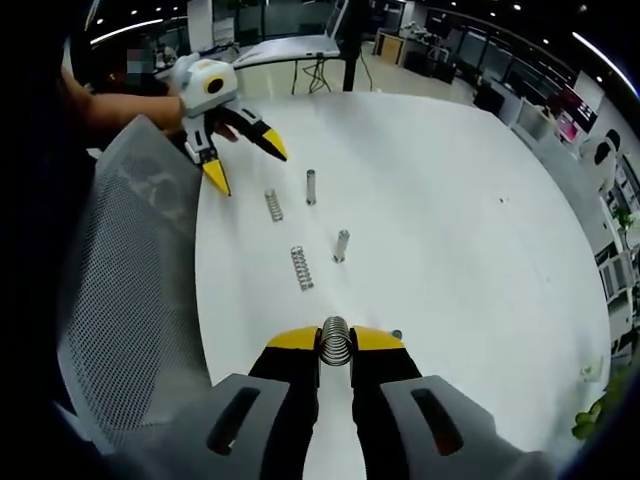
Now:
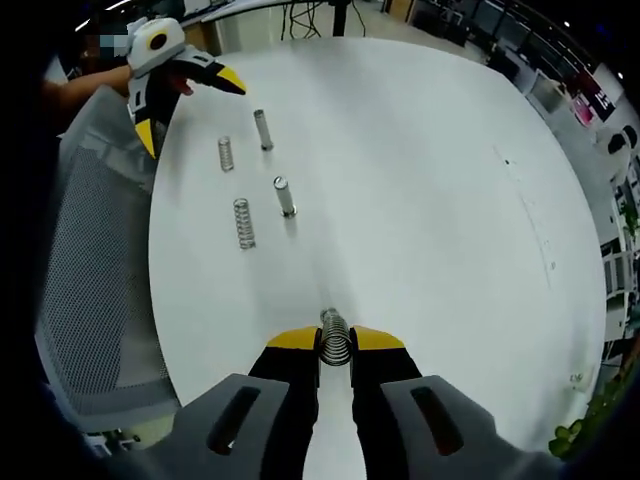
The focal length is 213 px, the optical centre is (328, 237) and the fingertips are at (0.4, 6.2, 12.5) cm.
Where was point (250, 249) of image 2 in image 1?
[308, 290]
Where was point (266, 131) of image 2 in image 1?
[313, 188]
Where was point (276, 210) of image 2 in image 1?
[327, 255]
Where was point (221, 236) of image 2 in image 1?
[280, 278]
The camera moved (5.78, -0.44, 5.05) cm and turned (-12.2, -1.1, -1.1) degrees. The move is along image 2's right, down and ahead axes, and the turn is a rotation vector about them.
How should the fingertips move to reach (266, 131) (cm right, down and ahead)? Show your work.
Match in image 1: (313, 188)
Lens distortion: too large to triangulate
Depth by eye ~ 21.2 cm
Right of the camera ~ -7.0 cm
Down from the camera ~ -12.0 cm
From the fingertips = (right, down, depth) - fingertips = (-7.0, -12.0, 21.2) - (0.4, 6.2, 12.5) = (-7.4, -18.2, 8.7) cm
Between the fingers? no
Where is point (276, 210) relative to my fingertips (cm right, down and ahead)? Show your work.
Match in image 1: (327, 255)
Lens distortion: small
With the camera's turn undone = (327, 255) rotated by (12.2, 1.1, 1.1) degrees = (331, 209)
Shift in x = 331 - 276 = 55 px
Pixels from centre = 331 - 328 = 3 px
Depth = (focal length * move right - pixels from centre * move ahead) / shift = (213 * 5.78 - 3 * 5.05) / 55 = (1231.14 - 15.15) / 55 = 1215.99 / 55 = 22.1 cm
Right of the camera ~ -5.5 cm
Down from the camera ~ -2.9 cm
From the fingertips = (right, down, depth) - fingertips = (-5.5, -2.9, 22.1) - (0.4, 6.2, 12.5) = (-5.9, -9.1, 9.6) cm
Between the fingers? no
